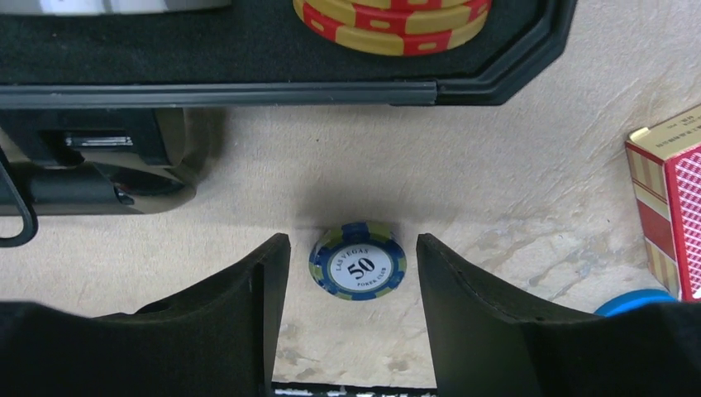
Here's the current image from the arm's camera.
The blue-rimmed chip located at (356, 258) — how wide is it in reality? approximately 0.041 meters
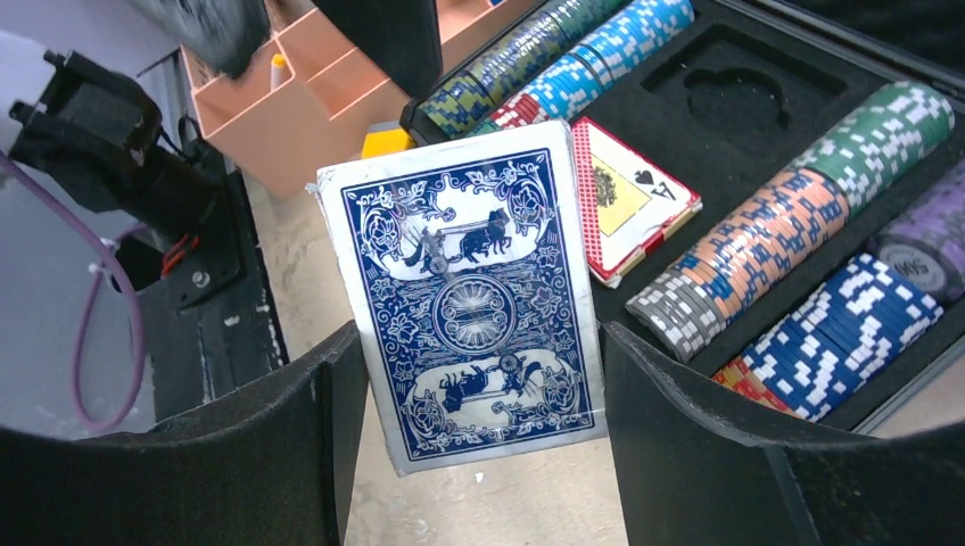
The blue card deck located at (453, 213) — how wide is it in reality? approximately 0.062 meters
